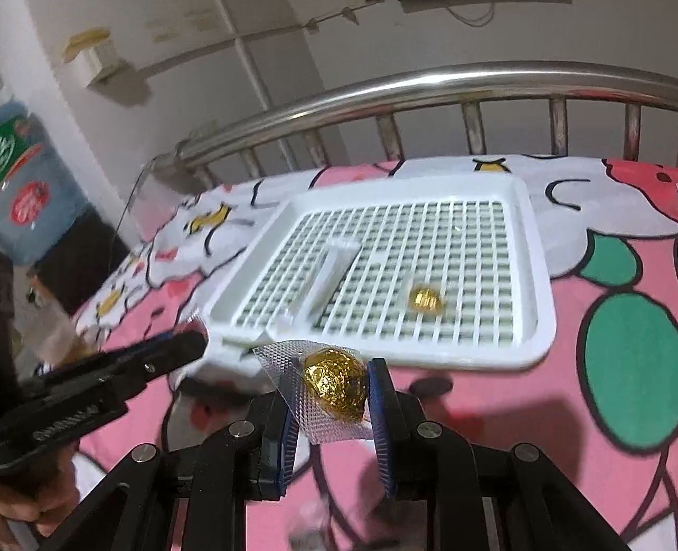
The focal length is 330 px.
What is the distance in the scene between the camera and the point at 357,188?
1.367 feet

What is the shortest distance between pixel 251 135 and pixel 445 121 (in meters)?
1.120

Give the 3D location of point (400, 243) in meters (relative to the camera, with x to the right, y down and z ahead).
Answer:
(0.064, -0.034, 0.336)

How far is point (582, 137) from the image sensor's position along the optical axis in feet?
3.542

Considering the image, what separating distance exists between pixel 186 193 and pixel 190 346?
0.714 meters

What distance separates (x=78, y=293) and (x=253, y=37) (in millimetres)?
1039

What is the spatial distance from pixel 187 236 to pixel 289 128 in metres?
0.265

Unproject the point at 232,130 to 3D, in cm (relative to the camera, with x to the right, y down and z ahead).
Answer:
(-20.2, -27.7, 55.3)

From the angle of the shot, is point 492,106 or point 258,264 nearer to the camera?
point 258,264

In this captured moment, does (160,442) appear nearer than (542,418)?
No

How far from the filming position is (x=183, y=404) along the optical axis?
0.900 ft

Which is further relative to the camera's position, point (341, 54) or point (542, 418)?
point (341, 54)

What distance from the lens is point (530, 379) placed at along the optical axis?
0.639ft

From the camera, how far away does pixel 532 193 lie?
1.116 ft

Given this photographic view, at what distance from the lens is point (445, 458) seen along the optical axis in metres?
0.062

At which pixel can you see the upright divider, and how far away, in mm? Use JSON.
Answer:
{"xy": [329, 270], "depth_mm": 321}

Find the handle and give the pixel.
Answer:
(23, 539)

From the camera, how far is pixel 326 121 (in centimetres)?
49.0

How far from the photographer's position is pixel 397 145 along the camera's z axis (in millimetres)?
499
